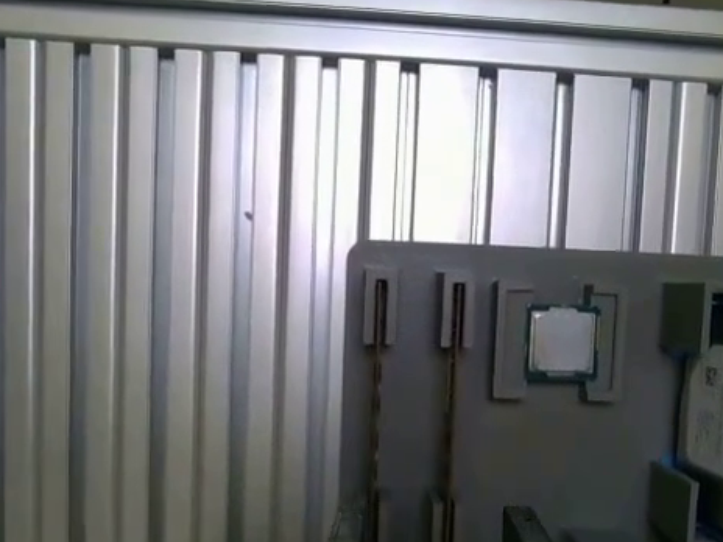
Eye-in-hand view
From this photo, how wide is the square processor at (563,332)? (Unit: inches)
Approximately 1.3 in.
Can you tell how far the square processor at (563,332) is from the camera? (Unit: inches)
Approximately 11.7 in.
